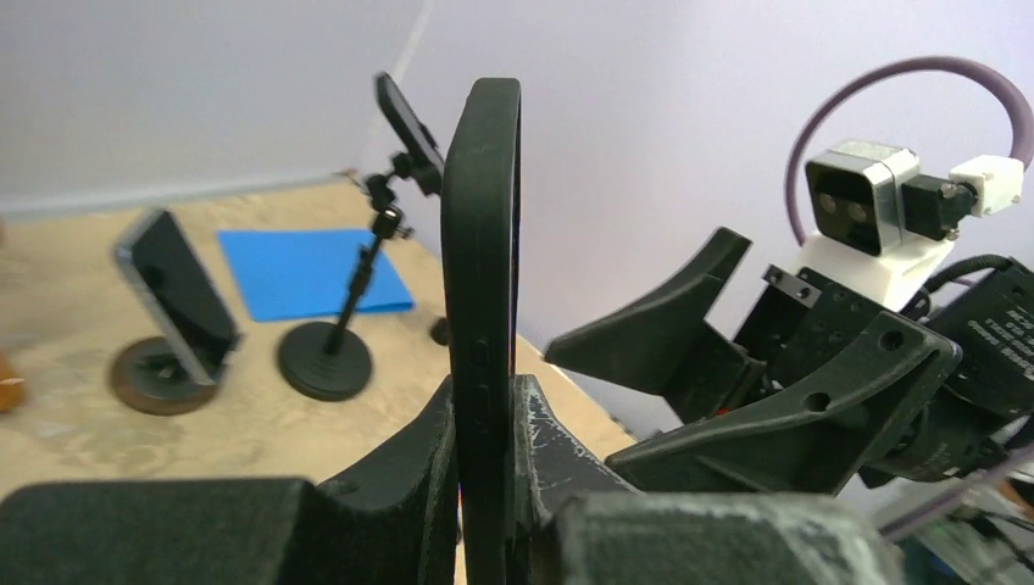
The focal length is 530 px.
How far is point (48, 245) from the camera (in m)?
0.531
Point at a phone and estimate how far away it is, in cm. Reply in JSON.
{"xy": [156, 258], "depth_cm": 40.3}
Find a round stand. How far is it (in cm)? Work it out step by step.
Position in the image: (328, 377)
Opposite edges: (278, 361), (371, 361)
Size in pixels = 371 - 278 = 93 px
Real size ≈ 10.4 cm
Depth = focal length × real size / size in pixels = 530 × 10.4 / 93 = 59.3 cm
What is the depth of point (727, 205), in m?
0.728
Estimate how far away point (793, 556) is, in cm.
3.3
